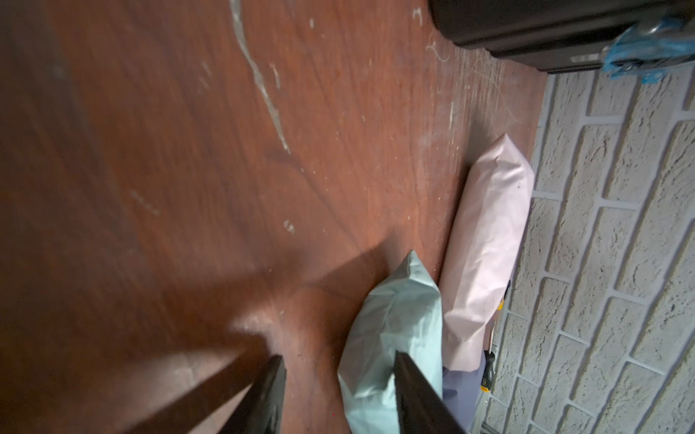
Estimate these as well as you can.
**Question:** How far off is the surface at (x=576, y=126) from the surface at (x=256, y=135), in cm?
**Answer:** About 52.4 cm apart.

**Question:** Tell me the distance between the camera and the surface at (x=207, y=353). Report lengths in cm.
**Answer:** Close to 7.8 cm.

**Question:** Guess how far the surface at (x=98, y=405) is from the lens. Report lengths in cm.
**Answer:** 6.0 cm, roughly.

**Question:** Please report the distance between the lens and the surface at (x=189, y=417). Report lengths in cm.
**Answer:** It's 7.8 cm away.

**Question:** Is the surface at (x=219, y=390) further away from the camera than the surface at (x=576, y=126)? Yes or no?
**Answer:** no

